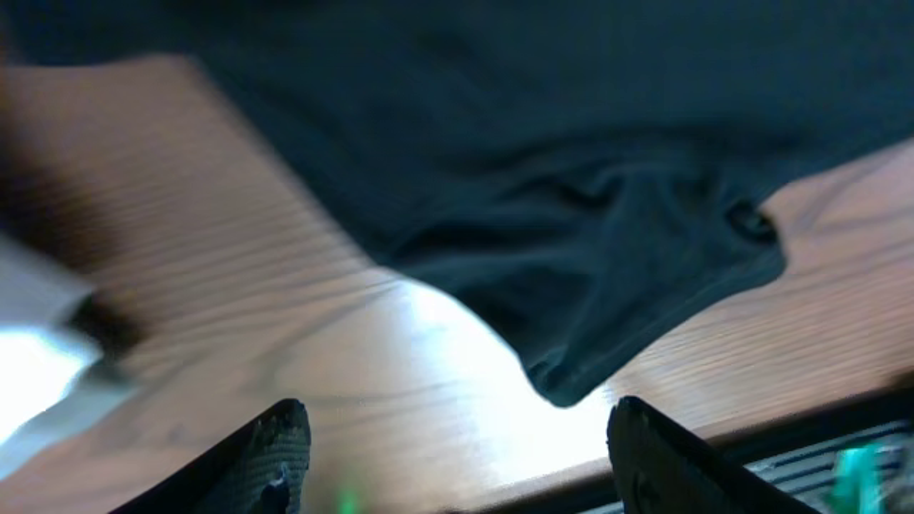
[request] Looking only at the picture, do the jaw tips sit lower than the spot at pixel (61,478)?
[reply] No
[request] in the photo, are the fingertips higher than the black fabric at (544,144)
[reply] No
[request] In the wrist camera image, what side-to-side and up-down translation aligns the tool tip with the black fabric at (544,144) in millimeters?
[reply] Right: 37 mm; up: 27 mm
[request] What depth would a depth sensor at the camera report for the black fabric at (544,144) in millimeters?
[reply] Approximately 203 mm
